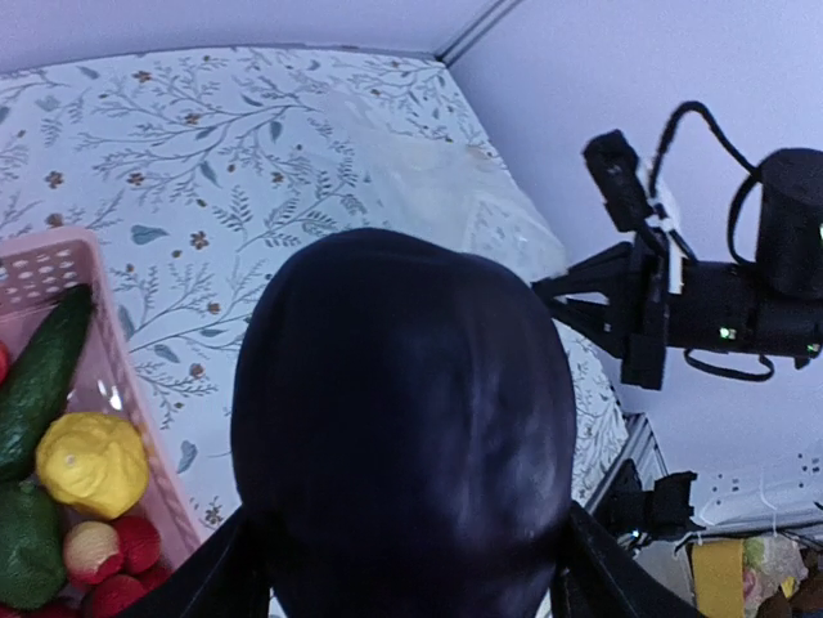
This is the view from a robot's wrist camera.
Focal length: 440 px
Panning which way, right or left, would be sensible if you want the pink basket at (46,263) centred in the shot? left
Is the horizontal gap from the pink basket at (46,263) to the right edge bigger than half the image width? yes
